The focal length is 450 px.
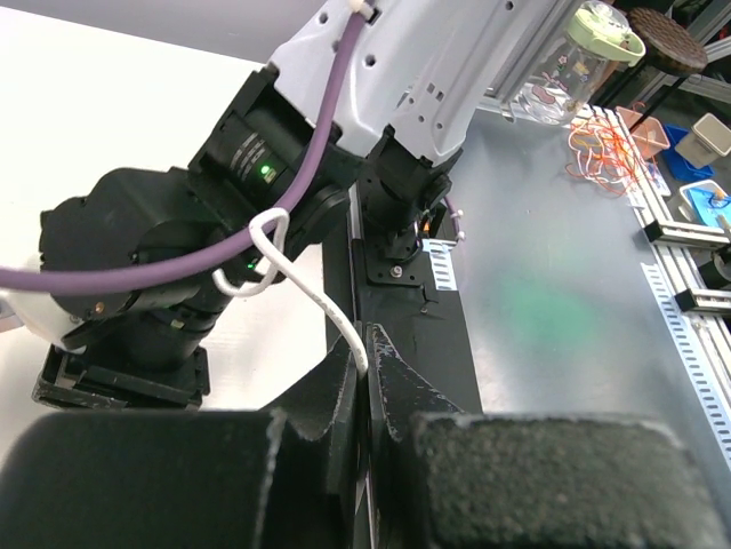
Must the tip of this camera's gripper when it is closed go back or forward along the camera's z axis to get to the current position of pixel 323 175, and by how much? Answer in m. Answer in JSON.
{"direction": "forward", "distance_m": 0.089}

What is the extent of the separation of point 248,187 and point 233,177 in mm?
11

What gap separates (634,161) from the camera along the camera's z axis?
822 mm

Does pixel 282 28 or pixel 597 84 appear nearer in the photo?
pixel 282 28

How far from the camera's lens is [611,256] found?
679mm

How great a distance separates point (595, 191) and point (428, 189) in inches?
17.14

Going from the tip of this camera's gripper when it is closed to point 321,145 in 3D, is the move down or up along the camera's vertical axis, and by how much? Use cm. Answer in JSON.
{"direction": "up", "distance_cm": 8.4}

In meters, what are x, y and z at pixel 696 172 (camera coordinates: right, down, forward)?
(1.886, -0.629, 2.550)

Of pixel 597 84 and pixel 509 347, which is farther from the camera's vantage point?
pixel 597 84

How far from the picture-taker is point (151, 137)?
0.515 m

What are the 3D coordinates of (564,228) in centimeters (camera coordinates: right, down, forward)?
(29.7, -8.1, 67.5)

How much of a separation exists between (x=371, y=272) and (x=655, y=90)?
96.15 inches

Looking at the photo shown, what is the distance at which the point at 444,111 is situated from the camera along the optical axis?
0.389 meters

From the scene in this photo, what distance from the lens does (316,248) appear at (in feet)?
1.704

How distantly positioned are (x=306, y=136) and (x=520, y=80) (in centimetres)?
57.8

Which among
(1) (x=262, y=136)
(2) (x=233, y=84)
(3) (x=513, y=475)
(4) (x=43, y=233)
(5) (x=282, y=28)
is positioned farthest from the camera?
(5) (x=282, y=28)

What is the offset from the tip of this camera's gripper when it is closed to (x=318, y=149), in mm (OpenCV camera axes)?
(-23, -82, 70)

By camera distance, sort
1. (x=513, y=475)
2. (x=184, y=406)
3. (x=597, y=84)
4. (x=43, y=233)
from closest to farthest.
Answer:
(x=513, y=475), (x=43, y=233), (x=184, y=406), (x=597, y=84)

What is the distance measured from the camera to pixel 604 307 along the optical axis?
621mm

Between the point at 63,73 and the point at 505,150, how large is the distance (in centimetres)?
61.2

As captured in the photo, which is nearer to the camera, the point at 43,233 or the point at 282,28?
the point at 43,233

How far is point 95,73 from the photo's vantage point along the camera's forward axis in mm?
533

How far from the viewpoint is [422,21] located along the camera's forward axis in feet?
0.714

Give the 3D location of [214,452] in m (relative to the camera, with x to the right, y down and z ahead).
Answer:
(-0.011, 0.012, 0.032)

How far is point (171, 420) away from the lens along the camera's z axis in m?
0.034

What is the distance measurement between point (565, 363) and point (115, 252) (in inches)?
20.35

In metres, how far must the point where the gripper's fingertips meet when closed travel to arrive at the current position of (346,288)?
0.359
